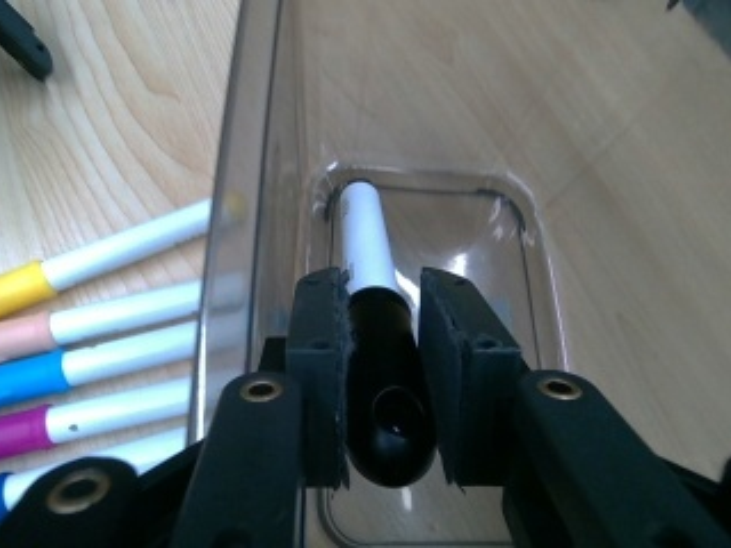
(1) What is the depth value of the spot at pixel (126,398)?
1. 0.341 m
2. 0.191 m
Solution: 2. 0.191 m
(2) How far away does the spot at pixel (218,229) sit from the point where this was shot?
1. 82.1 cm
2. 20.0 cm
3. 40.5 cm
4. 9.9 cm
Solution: 4. 9.9 cm
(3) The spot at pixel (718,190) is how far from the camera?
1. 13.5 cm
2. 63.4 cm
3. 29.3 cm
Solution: 3. 29.3 cm
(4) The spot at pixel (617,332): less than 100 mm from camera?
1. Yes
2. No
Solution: 2. No
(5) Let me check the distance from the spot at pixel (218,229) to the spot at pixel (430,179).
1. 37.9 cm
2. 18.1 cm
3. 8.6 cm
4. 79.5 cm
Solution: 2. 18.1 cm
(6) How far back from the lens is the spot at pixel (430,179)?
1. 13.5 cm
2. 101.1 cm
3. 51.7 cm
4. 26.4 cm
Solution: 4. 26.4 cm
